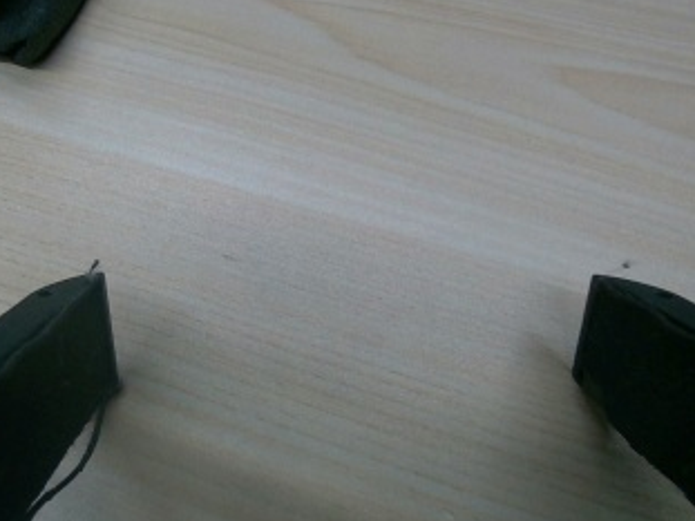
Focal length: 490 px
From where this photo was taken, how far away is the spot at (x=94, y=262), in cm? 11.9
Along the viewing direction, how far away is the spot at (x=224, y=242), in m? 0.128
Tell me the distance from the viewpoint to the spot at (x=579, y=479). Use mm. 110
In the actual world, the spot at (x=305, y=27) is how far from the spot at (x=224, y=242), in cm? 8.6
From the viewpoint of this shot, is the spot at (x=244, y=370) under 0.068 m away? No.
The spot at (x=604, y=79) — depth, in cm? 16.3
